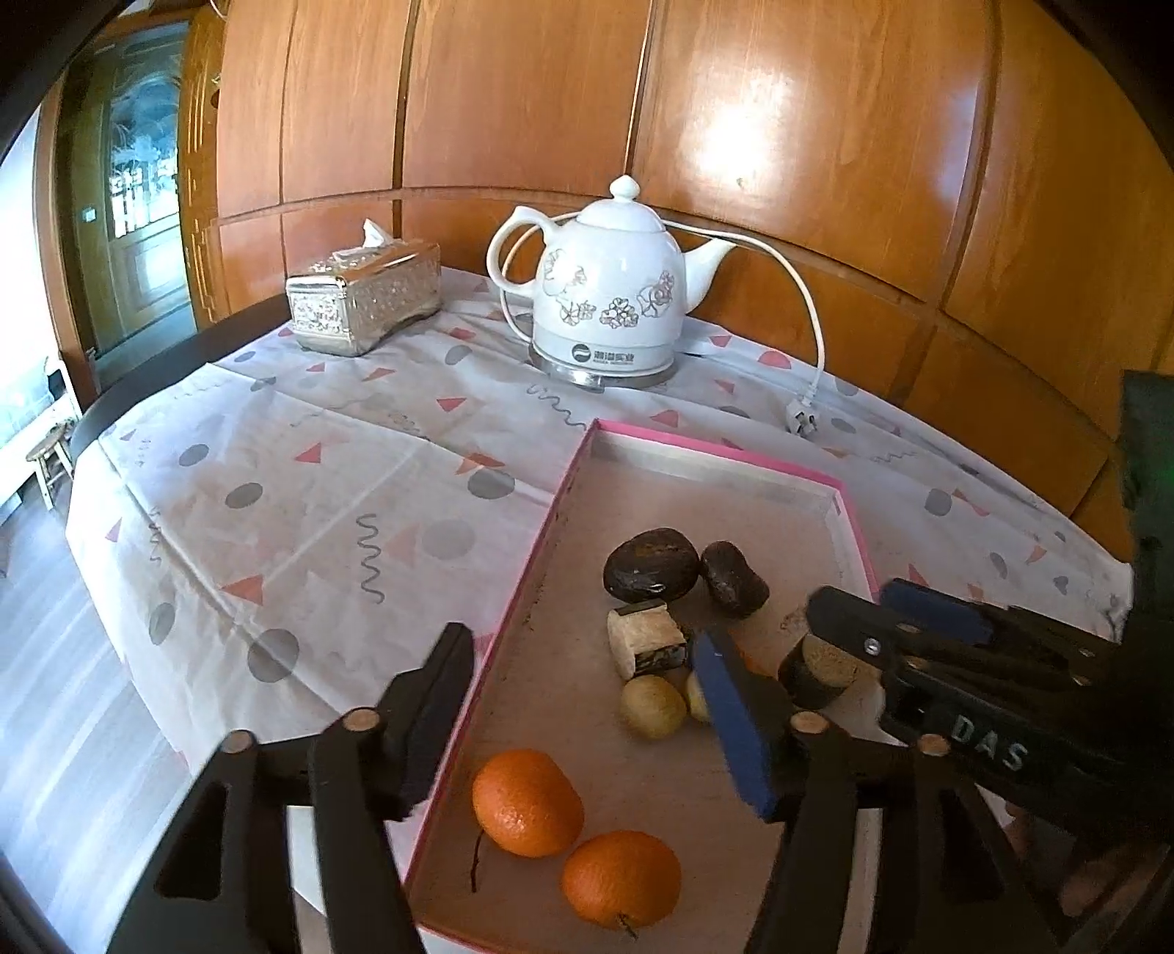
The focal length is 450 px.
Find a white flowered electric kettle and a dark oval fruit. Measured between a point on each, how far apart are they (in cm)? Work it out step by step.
White flowered electric kettle: at (613, 289), depth ≈ 34.6 cm
Dark oval fruit: at (658, 564), depth ≈ 20.7 cm
Gap in the image plane ≈ 21.1 cm
Depth gap = 34.6 − 20.7 = 13.9 cm
Distance = √(gap in the image plane² + depth gap²) = √(21.1² + 13.9²) = 25.3 cm
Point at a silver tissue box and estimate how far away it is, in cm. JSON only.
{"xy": [356, 296], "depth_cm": 38.7}
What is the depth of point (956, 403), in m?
0.400
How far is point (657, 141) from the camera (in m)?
0.381
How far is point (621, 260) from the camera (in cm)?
33.7
